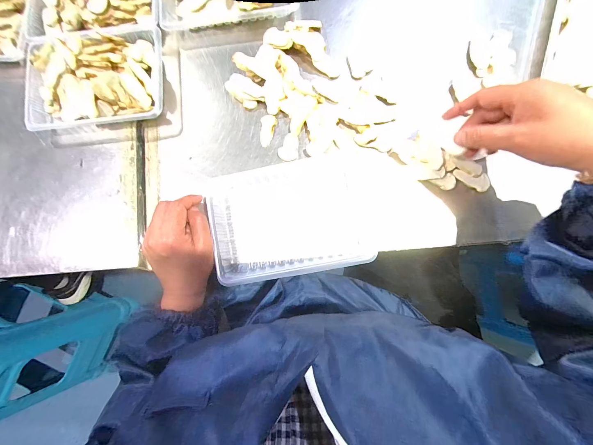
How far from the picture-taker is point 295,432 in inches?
6.75

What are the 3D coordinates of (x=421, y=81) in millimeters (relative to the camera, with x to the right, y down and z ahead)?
(176, -198, 356)

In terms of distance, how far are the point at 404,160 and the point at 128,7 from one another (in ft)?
1.524

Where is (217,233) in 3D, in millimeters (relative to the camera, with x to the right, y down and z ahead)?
(-106, 15, 340)

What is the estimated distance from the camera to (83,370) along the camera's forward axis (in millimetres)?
1100

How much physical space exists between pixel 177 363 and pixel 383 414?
0.595 ft

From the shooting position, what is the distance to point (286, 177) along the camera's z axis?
0.358 meters

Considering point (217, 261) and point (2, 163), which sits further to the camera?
point (2, 163)

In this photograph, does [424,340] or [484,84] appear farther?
[484,84]

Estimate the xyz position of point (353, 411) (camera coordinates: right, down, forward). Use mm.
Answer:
(35, 116, 156)

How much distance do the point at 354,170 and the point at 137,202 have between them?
0.323 m

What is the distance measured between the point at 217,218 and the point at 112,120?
0.749 ft

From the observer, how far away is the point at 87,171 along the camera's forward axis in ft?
1.294

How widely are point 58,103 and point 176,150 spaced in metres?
0.193

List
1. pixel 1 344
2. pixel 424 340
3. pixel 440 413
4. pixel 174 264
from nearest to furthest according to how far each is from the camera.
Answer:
pixel 440 413, pixel 424 340, pixel 174 264, pixel 1 344

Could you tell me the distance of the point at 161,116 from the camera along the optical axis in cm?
39.2

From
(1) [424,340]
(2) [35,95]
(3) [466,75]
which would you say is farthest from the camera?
(2) [35,95]

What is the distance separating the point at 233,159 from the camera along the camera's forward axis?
0.375 metres

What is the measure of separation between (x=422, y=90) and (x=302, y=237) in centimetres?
26.4

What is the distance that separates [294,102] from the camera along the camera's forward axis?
36.2cm

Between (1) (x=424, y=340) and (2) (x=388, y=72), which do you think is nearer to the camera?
(1) (x=424, y=340)

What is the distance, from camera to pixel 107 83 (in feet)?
1.167

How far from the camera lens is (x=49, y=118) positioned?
398 mm
